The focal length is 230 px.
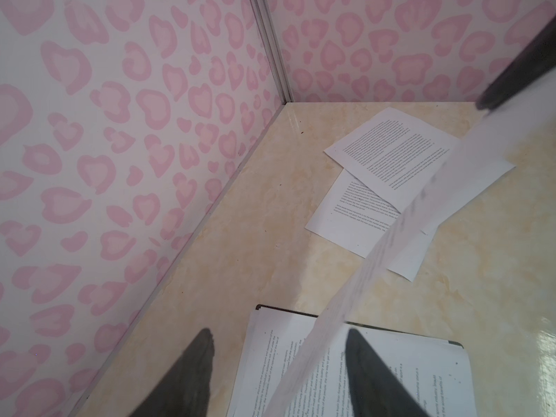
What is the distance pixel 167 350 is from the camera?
0.434 m

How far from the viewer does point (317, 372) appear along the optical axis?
0.336 metres

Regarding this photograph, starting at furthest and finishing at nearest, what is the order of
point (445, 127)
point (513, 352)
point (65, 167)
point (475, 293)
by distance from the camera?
point (445, 127) > point (65, 167) > point (475, 293) > point (513, 352)

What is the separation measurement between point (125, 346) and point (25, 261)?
23.0 cm

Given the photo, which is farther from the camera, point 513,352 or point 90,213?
point 90,213

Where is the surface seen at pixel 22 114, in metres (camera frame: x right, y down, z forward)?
(-0.363, -0.124, 0.327)

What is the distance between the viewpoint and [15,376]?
0.370 meters

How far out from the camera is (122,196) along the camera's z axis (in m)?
0.454

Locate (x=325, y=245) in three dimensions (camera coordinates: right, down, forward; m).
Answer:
(0.090, 0.067, 0.452)

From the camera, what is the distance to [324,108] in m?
0.703

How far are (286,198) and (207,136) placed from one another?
25.2cm

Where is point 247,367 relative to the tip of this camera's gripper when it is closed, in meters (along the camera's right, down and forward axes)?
(-0.047, 0.186, 0.276)

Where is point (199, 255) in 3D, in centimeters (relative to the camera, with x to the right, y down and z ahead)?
(-18.0, 10.1, 53.7)

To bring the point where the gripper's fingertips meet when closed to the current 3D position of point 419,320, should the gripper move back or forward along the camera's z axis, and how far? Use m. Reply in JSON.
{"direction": "forward", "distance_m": 0.243}

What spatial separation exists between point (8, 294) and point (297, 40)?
809mm

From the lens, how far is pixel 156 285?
54.8 centimetres

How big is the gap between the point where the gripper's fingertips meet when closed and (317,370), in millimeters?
302

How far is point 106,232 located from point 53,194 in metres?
0.103

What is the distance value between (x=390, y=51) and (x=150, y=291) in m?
0.804

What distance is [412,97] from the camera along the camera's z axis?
64.7cm

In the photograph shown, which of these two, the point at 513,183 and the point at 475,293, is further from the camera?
the point at 513,183

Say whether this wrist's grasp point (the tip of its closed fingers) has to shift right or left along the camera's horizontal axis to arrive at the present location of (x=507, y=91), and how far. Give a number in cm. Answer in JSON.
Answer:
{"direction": "right", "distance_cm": 6.7}

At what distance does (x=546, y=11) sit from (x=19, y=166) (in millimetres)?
922

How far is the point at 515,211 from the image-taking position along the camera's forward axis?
378mm

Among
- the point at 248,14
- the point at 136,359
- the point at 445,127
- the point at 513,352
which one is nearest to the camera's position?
the point at 513,352

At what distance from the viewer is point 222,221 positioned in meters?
0.575

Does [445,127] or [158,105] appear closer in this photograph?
[158,105]
